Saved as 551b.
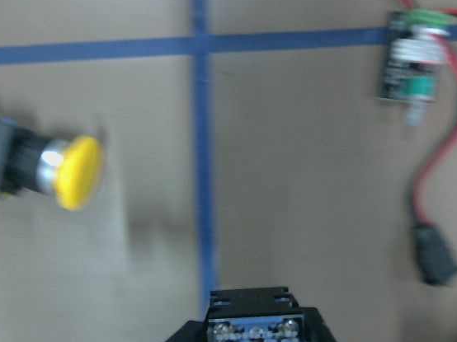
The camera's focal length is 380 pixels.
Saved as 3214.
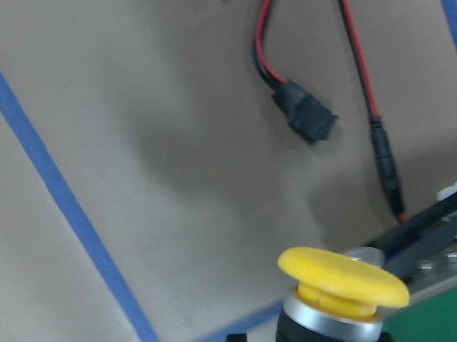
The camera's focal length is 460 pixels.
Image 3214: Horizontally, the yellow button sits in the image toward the right.
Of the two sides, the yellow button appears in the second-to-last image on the left.
